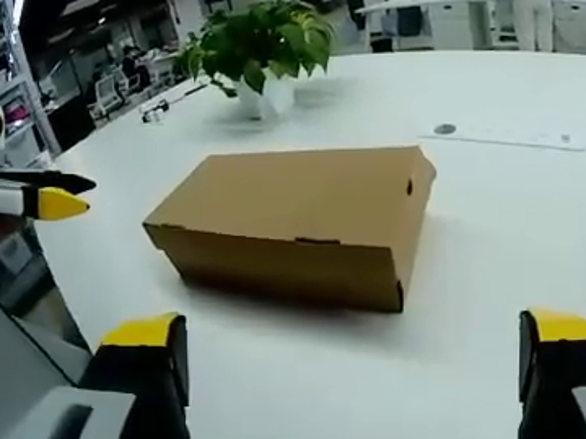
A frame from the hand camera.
depth of point x=264, y=234 Answer: 30.0cm
Please determine whether point x=96, y=36 is closer to the camera than point x=135, y=234. Return a boolean. Answer: false
which of point x=467, y=301 and point x=539, y=60 does the camera see from farther away Answer: point x=539, y=60
